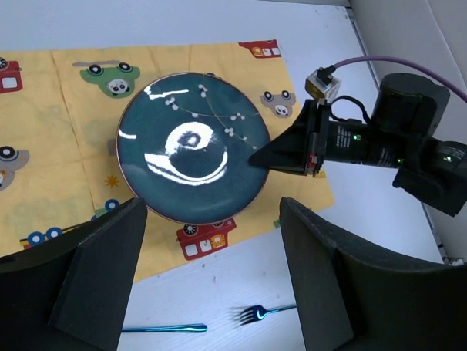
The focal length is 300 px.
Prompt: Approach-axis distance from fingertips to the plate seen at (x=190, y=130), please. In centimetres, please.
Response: 23.4

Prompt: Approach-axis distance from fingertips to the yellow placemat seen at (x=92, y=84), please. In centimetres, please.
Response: 31.0

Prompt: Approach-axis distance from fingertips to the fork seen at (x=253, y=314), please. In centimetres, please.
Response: 4.1

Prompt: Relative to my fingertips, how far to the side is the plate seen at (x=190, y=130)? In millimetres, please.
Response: 39 left

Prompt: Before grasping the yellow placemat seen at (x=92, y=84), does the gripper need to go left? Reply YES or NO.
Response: YES.

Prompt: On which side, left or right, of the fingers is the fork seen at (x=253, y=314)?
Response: right

